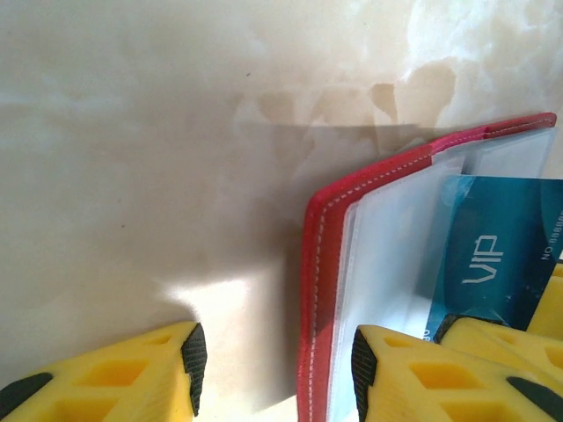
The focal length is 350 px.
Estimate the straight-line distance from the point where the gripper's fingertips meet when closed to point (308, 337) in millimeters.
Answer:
9

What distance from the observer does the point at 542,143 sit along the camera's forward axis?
16.6cm

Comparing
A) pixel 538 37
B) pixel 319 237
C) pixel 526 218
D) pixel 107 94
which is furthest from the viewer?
pixel 538 37

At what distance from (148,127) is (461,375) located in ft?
0.258

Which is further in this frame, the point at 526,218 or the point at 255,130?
the point at 526,218

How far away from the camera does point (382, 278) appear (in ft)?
0.376

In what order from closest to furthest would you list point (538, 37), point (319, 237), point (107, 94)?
point (107, 94) → point (319, 237) → point (538, 37)

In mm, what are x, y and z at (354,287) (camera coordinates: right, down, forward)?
(24, 23, 107)

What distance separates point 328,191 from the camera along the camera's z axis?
0.088 m

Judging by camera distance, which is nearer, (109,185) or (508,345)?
(109,185)

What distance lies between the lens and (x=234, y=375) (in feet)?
0.367

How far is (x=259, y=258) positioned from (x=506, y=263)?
0.091m

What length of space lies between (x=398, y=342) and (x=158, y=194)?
0.063 metres

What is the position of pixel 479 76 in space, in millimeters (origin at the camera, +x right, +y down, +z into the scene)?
(73, -49, 122)

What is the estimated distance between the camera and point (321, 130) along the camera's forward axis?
0.092m

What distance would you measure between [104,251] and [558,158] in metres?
0.234

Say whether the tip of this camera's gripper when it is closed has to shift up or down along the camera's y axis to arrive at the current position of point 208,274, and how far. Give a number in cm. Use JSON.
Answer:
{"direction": "up", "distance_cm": 1.9}

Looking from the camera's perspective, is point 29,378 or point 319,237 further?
point 319,237

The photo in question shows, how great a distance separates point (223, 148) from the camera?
78mm

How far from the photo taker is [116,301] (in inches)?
3.09

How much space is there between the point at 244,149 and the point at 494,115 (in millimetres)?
114

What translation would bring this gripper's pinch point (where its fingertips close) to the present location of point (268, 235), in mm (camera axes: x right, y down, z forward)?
(-3, -28, 2)

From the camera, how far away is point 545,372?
0.293ft

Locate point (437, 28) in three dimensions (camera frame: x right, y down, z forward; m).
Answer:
(0.048, -0.055, 0.101)

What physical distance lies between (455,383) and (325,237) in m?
0.040

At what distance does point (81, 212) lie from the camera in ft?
0.220

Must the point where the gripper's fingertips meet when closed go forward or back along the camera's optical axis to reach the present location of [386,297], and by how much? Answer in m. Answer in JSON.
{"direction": "forward", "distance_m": 0.027}
